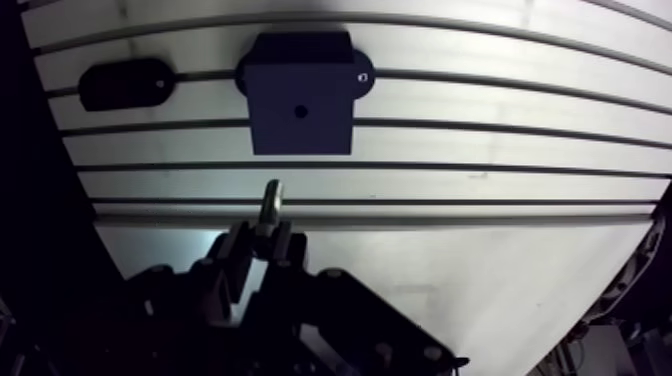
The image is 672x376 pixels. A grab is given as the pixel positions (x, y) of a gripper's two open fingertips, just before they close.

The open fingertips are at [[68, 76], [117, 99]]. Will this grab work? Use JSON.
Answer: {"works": false, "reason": "finger_hits_object"}

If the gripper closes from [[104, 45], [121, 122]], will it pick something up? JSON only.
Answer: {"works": true}

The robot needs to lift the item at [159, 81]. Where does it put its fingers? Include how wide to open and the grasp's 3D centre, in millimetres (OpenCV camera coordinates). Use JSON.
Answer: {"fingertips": [[114, 114], [117, 51]], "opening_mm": 69, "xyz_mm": [-202, -107, 305]}

